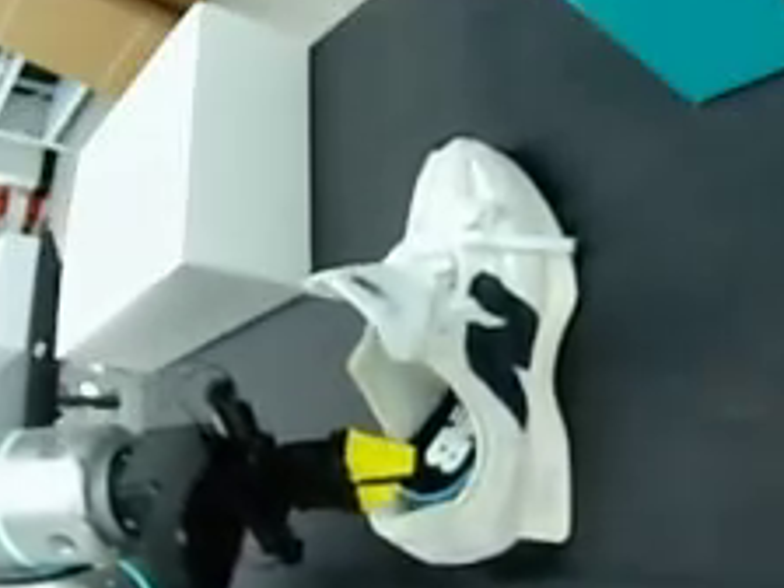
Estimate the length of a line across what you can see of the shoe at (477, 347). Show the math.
Real span ≈ 14.1 cm
Edges: (355, 380), (568, 324)
Span in the image = √((568 − 355)² + (380 − 324)²) = 220 px
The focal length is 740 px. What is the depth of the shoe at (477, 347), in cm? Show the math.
Distance = focal length × real span ÷ span in the image = 740 × 14.1 ÷ 220 = 47.4 cm
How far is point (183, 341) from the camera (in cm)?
84.1
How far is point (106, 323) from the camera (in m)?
0.766
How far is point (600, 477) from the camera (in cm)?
43.6
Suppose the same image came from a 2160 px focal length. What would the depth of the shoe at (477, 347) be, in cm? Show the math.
Distance = focal length × real span ÷ span in the image = 2160 × 14.1 ÷ 220 = 138.4 cm
